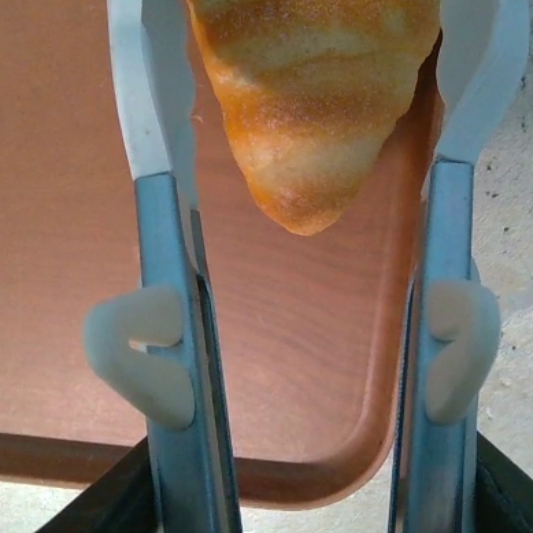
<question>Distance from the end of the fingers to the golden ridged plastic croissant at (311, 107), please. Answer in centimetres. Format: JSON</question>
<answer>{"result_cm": 7.7}</answer>
